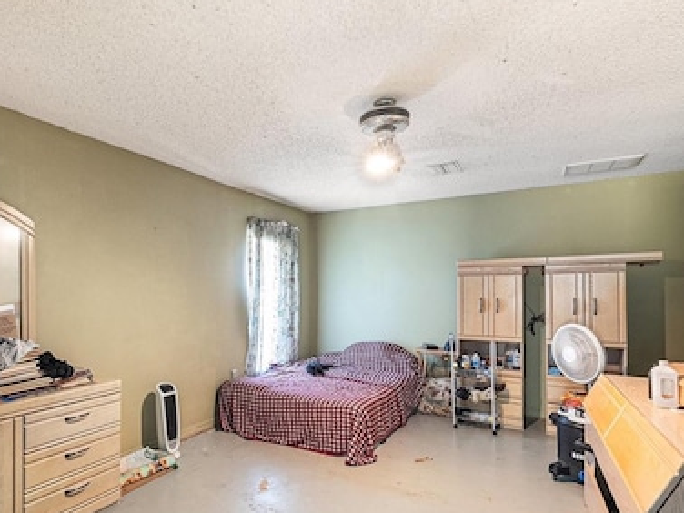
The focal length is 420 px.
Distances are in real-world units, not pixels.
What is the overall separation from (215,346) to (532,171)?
3.38m

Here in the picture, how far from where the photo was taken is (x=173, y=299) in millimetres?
3535

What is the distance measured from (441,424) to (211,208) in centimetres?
313

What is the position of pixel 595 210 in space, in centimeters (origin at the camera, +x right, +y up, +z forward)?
(241, 42, 468)

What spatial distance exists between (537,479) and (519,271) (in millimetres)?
1909

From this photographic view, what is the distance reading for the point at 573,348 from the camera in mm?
3520

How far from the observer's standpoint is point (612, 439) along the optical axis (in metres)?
2.10

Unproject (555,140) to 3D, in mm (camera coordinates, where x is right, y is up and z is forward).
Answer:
(1476, 810, 3416)

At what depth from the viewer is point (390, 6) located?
1707 millimetres

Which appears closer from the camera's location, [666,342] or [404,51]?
[404,51]

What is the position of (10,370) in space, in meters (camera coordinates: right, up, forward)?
(-1.75, -0.60, 1.93)

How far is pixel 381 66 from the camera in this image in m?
2.14

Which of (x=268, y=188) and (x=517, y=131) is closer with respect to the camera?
(x=517, y=131)

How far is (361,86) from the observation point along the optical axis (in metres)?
2.32

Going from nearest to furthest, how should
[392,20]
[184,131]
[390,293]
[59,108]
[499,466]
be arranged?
[392,20] < [59,108] < [184,131] < [499,466] < [390,293]

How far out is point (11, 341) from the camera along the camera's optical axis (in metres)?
2.03

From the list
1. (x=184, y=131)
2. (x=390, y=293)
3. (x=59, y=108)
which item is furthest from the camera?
(x=390, y=293)

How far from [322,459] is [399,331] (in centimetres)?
228

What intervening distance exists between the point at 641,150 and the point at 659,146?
0.35 ft

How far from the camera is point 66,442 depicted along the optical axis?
2.06 m

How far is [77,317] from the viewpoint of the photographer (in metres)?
2.67

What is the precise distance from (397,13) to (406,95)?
2.39 ft

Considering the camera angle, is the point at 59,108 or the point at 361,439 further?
the point at 361,439
